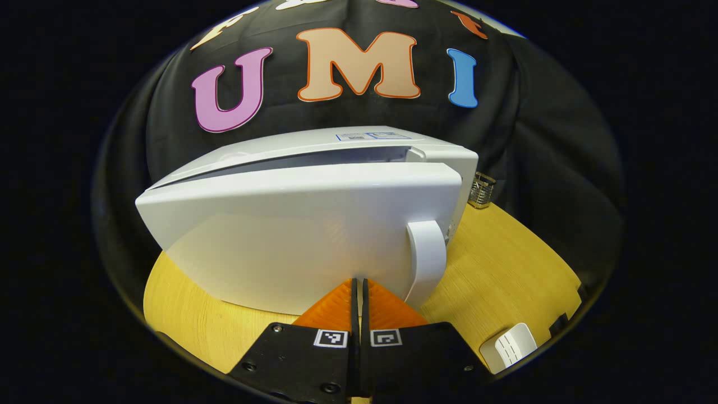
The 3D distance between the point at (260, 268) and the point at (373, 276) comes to 9.8 cm.
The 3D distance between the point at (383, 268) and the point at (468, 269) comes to 24.4 cm.
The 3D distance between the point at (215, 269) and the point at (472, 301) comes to 35.8 cm.
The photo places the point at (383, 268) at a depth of 13.5 cm.
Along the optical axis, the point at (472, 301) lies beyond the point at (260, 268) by 8.2 cm.
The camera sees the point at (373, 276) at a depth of 14.0 cm.
